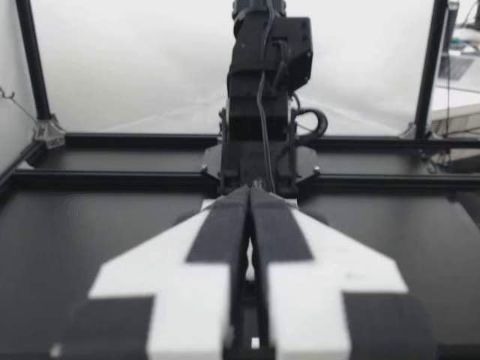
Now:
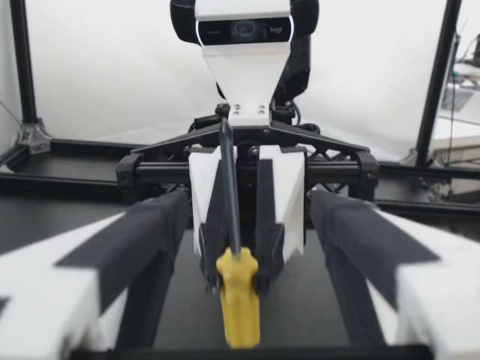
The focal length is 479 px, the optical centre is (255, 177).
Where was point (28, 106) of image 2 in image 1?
[41, 103]
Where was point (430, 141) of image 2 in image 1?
[428, 113]
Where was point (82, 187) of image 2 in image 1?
[99, 178]
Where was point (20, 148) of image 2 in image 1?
[37, 143]
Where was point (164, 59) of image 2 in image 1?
[167, 49]
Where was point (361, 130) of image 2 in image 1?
[361, 106]
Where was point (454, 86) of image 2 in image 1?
[454, 53]
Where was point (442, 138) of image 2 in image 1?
[439, 108]
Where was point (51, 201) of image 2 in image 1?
[71, 194]
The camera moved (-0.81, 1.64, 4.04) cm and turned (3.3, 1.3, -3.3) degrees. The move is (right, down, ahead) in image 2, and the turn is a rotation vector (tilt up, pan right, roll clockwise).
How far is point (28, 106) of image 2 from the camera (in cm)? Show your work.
In image 1: (41, 103)
Lens distortion: small
Without the rotation = (41, 103) rotated by (-3.3, -1.3, 3.3) degrees = (33, 118)
Shift in y = 118 - 106 = 12 px
Pixels from centre = 118 - 177 = -59 px
Depth = (focal length · move down - pixels from centre · move ahead) / shift = (479 · 1.64 - (-59) · 4.04) / 12 = (785.56 - (-238.36)) / 12 = 1023.92 / 12 = 85.3 cm
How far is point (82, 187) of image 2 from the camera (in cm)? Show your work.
In image 1: (99, 178)
Lens distortion: small
Without the rotation = (99, 178) rotated by (-3.3, -1.3, 3.3) degrees = (86, 196)
Shift in y = 196 - 187 = 9 px, too small to triangulate
Depth ≈ 72.2 cm
